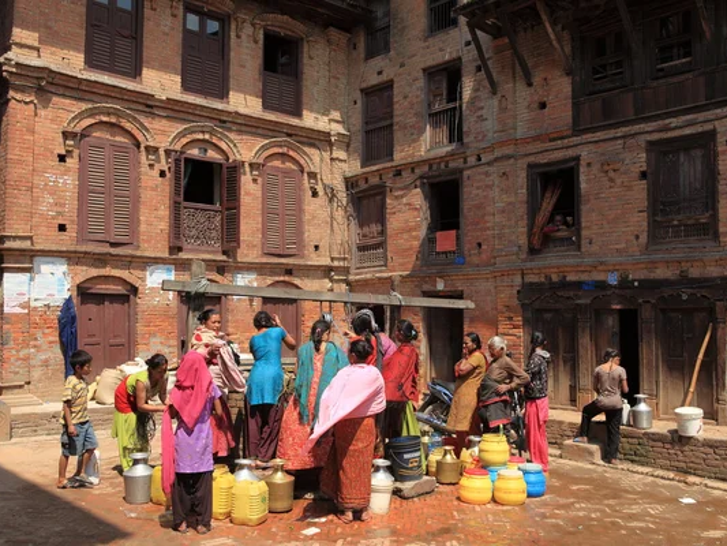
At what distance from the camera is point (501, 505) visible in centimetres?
773

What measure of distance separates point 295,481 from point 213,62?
39.3 feet

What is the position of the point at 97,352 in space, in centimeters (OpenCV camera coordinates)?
(-579, 174, 1438)

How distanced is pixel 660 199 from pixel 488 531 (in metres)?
8.54

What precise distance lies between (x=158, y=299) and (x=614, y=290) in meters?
10.1

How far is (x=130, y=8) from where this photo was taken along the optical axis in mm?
15313

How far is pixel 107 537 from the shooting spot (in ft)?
21.7

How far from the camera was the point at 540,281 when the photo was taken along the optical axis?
46.7ft

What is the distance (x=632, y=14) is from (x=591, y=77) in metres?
1.40

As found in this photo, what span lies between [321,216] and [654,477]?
36.3 ft

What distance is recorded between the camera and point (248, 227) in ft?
55.0

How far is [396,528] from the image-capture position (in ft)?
22.5

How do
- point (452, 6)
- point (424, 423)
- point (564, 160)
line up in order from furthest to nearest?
1. point (452, 6)
2. point (564, 160)
3. point (424, 423)

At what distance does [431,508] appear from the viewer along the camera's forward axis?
24.7 feet

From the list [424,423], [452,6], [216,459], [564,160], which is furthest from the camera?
[452,6]

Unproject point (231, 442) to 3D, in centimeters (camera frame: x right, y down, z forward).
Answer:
(-165, 212, 821)

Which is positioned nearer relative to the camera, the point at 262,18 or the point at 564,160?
the point at 564,160

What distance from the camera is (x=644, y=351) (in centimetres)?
1273

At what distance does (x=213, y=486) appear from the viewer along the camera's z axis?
7.12 metres

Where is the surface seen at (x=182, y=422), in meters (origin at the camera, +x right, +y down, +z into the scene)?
(-1.80, 1.48, 6.54)

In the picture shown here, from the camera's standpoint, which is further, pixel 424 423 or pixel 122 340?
pixel 122 340

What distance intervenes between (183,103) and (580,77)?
9.09 meters

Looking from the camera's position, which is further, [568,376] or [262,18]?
[262,18]
